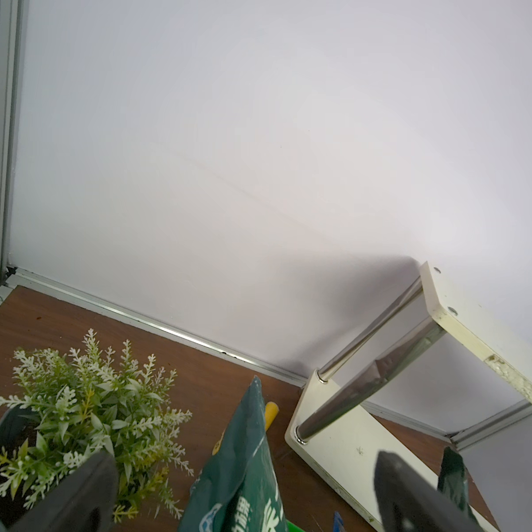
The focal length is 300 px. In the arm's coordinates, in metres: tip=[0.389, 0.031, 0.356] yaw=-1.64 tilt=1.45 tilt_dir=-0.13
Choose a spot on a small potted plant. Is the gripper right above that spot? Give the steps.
Small potted plant: pixel (87, 404)
Going straight down, the gripper lands: below the picture
Error right in the picture ≈ -0.051 m
Error up in the picture ≈ 0.085 m
Picture right, in the arm's axes = (cos(yaw), sin(yaw)) = (cos(-1.64), sin(-1.64)) = (-0.069, -0.998)
Picture up, in the arm's axes = (-sin(yaw), cos(yaw)) = (0.998, -0.069)
Move = error right × picture right + error up × picture up = -0.051 × (-0.069, -0.998) + 0.085 × (0.998, -0.069) = (0.088, 0.045) m
Target = tip + move = (0.389, 0.031) + (0.088, 0.045) = (0.477, 0.076) m
Length of the move = √(0.088² + 0.045²) = 0.099 m
Lined up (within 0.02 m)? 0.099 ≥ 0.02, so no
